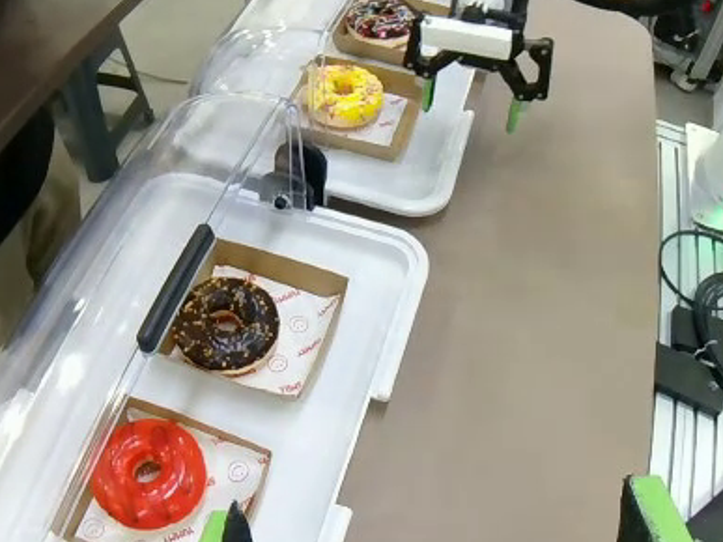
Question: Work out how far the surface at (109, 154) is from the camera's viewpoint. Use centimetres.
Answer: 187.9 centimetres

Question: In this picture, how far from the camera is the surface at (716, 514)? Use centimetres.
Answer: 66.8 centimetres

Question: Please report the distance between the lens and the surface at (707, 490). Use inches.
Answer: 27.6 inches

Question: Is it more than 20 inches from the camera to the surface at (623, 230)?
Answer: yes

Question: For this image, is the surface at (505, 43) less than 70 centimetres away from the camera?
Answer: yes

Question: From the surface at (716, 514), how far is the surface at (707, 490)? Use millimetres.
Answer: 39 millimetres

